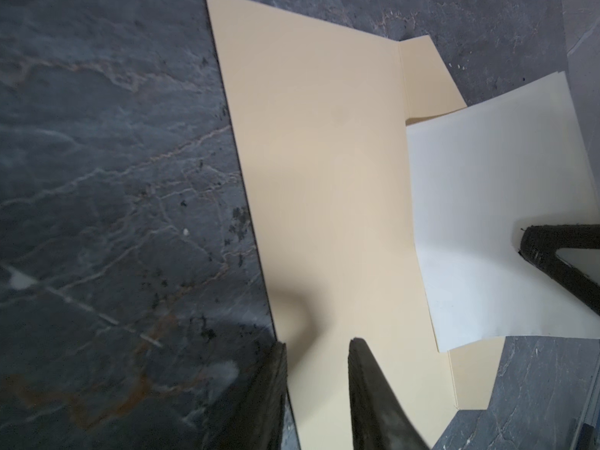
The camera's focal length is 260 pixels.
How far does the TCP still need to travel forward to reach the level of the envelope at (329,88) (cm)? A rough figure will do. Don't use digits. Seven centimetres.
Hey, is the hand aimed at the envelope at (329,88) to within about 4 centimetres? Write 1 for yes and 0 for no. 0
